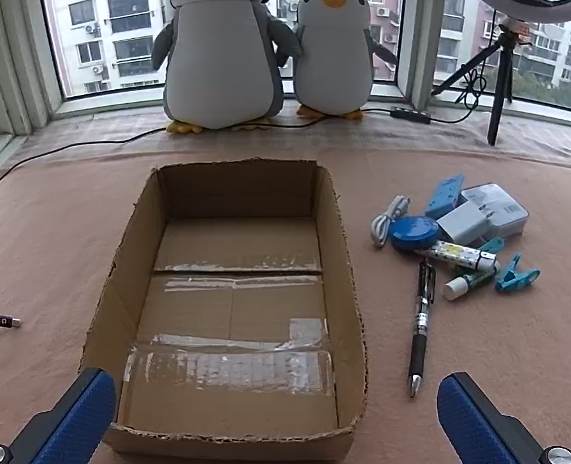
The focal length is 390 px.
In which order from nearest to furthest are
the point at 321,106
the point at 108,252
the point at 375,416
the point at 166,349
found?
the point at 375,416 < the point at 166,349 < the point at 108,252 < the point at 321,106

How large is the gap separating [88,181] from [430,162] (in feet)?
1.52

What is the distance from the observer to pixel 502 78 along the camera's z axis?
539mm

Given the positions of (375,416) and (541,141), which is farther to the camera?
(541,141)

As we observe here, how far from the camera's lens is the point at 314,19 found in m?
0.51

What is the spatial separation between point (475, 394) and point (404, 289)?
0.853 ft

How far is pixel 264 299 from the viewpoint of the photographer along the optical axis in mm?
327

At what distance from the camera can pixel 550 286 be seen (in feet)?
1.12

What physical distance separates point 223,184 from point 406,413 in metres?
0.27

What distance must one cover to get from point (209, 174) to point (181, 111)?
224 mm

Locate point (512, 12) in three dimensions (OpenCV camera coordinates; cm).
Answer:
(36.1, -35.5, 47.7)

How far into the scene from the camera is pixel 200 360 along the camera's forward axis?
280mm

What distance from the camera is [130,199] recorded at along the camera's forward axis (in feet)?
1.46

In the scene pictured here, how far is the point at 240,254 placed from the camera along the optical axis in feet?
1.20

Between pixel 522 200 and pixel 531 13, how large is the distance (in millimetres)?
309

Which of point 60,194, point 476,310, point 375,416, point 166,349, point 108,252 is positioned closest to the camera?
point 375,416

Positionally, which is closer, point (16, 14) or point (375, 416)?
point (375, 416)

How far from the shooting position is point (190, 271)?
34.9 cm

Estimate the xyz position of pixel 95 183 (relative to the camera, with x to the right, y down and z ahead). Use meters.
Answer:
(-0.248, -0.066, 0.471)

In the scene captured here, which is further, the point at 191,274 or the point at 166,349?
the point at 191,274

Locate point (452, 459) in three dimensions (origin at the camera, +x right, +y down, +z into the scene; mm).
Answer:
(118, 156, 223)

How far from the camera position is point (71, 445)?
0.07 metres

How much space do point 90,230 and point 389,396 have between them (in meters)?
0.35
